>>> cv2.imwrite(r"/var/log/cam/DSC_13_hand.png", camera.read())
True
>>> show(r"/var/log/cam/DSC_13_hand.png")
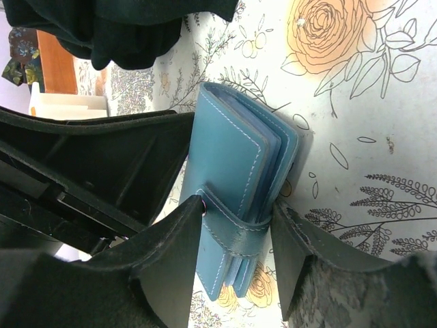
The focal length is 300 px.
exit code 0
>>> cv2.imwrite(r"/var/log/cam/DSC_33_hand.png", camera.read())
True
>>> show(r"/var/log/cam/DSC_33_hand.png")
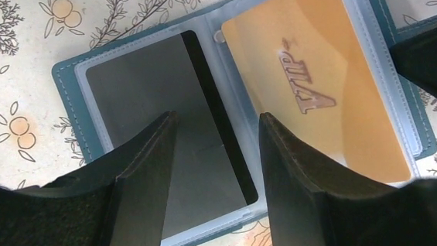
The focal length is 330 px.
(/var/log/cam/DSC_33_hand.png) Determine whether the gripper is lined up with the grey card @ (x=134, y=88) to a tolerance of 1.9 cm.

no

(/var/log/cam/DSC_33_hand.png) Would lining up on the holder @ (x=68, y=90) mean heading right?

no

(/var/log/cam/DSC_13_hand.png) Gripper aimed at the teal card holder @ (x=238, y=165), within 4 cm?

yes

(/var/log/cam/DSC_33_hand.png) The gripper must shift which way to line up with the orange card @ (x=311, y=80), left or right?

right

